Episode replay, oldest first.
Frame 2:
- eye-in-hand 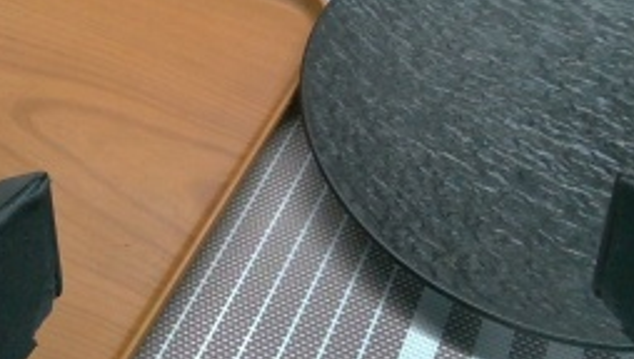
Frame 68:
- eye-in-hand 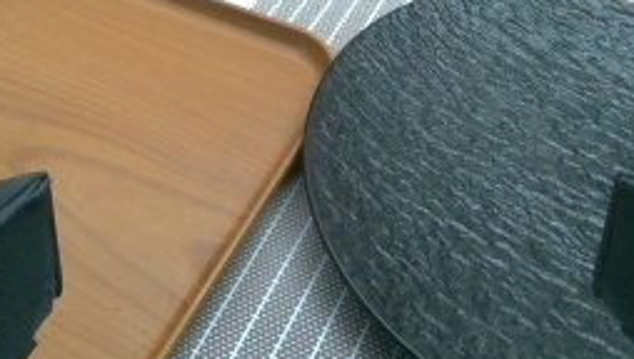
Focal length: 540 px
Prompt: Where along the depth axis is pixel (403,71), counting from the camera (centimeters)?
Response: 25.0 centimetres

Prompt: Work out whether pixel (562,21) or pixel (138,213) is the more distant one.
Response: Pixel (562,21)

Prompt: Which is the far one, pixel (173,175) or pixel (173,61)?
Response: Pixel (173,61)

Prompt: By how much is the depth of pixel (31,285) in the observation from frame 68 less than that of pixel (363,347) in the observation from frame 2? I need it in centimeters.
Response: 12.1 centimetres

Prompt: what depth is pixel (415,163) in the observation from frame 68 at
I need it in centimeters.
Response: 22.8 centimetres

